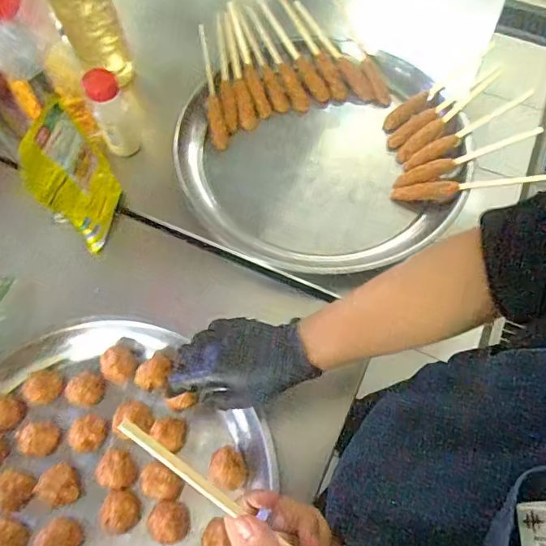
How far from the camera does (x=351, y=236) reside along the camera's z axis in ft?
2.11

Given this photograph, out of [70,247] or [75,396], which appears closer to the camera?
[75,396]

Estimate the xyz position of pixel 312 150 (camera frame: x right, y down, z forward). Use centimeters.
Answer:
(6.3, -19.5, 72.6)

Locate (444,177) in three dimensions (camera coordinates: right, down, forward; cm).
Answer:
(25.6, -14.2, 67.4)

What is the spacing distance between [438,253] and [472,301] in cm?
5.4

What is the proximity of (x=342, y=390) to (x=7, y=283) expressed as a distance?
0.48 metres

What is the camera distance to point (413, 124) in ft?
2.31

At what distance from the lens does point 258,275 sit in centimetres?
63.6

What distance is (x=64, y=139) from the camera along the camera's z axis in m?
0.58

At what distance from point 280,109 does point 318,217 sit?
21.5 cm

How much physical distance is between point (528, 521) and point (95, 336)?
494mm

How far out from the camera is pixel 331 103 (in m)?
0.77

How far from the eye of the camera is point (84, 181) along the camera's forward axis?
1.973 feet

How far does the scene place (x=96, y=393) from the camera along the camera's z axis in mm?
538

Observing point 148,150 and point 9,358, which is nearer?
point 9,358

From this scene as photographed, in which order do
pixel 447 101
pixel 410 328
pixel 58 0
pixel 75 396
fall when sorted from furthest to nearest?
pixel 447 101 → pixel 58 0 → pixel 75 396 → pixel 410 328

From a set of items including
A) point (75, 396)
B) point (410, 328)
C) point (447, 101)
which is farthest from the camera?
point (447, 101)

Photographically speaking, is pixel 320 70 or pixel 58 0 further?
pixel 320 70

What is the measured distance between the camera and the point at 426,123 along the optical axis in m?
0.70

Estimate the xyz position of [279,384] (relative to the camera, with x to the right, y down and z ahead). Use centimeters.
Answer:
(0.7, 10.9, 44.5)

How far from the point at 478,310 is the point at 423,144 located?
35.9 centimetres

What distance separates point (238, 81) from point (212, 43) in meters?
0.07

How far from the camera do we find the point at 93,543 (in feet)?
1.61
